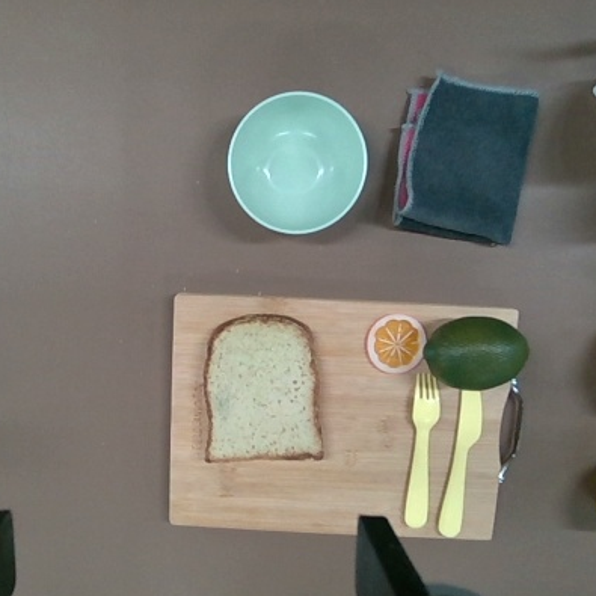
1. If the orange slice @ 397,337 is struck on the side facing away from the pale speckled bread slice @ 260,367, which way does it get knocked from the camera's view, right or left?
left
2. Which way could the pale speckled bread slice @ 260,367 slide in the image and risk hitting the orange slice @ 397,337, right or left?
right
